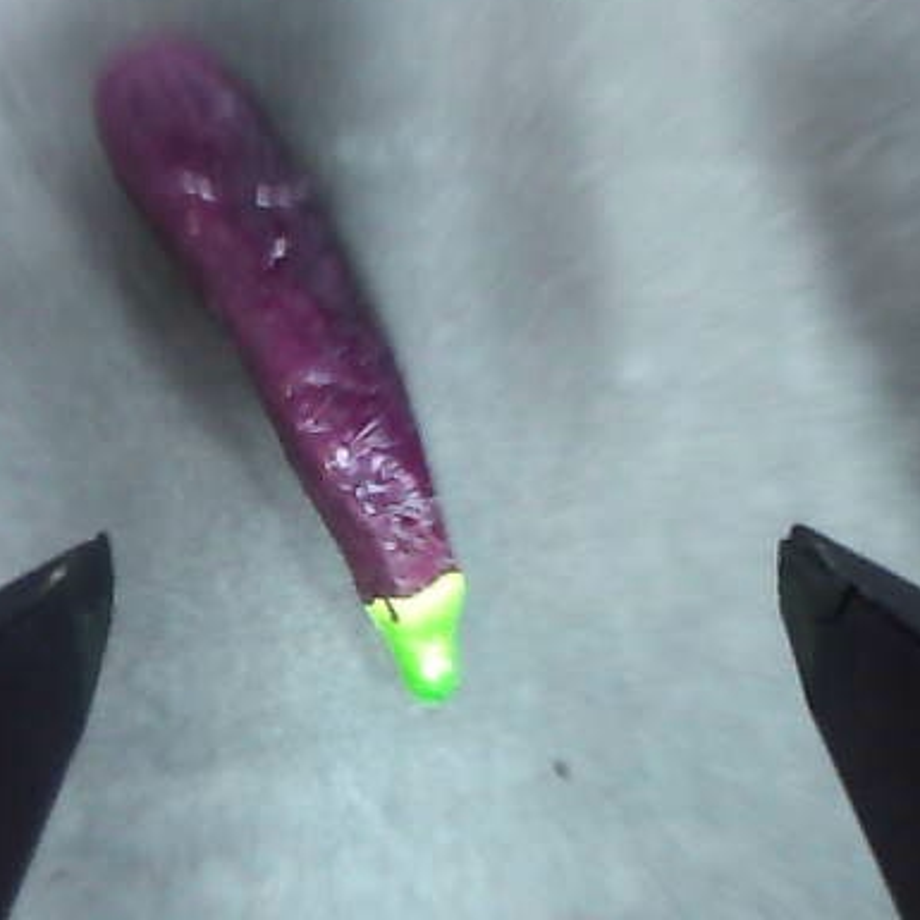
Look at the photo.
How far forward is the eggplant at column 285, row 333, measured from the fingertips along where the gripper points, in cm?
That'd be 11.9 centimetres.
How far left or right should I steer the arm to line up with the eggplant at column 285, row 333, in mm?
Looks like 38 millimetres left.
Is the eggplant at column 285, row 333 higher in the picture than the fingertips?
Yes.
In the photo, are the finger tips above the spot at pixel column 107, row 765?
Yes.
